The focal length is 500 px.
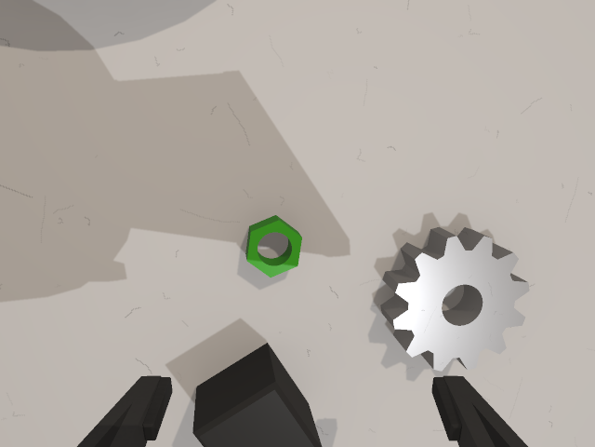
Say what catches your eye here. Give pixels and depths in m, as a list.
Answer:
- nut [278,262]: 0.157 m
- cube [254,406]: 0.141 m
- gear [472,310]: 0.167 m

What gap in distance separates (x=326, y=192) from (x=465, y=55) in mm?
62

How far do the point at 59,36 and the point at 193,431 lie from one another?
118 millimetres

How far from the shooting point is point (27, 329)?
155 mm

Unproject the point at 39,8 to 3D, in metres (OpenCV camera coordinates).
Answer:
(-0.071, -0.059, 0.137)

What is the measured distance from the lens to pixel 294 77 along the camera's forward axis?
0.151m

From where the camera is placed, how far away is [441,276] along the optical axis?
15.8 cm

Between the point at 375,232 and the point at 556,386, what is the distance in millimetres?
98

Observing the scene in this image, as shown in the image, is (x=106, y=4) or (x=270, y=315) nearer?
(x=106, y=4)

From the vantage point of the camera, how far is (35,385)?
159 mm

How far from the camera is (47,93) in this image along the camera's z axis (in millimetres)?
142

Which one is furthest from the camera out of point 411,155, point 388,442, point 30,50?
point 388,442

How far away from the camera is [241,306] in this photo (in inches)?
6.46

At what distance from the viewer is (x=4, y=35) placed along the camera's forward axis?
137 mm

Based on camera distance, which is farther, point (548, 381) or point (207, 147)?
point (548, 381)

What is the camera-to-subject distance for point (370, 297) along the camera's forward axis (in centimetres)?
17.1

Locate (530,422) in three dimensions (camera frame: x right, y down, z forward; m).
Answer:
(0.090, 0.077, 0.192)

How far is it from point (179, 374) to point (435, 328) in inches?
3.39
